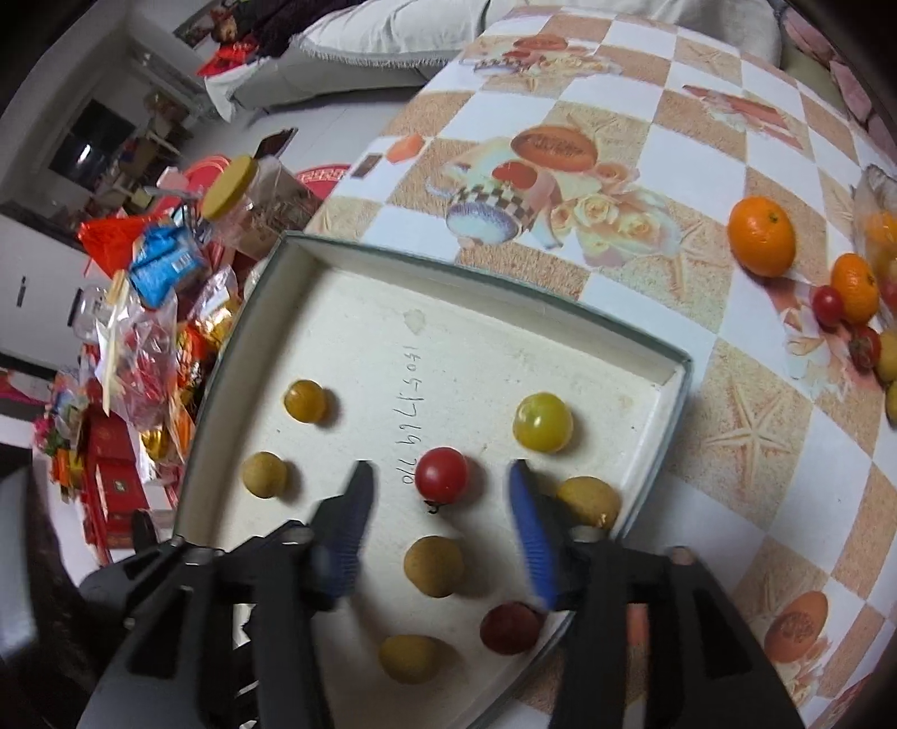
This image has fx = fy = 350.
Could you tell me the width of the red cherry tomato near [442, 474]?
Around 2.2 centimetres across.
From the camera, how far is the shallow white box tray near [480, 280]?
Estimated at 12.5 centimetres.
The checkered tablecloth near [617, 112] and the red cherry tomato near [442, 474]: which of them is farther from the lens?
Looks like the checkered tablecloth.
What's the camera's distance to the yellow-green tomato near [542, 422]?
11.5 centimetres from the camera.
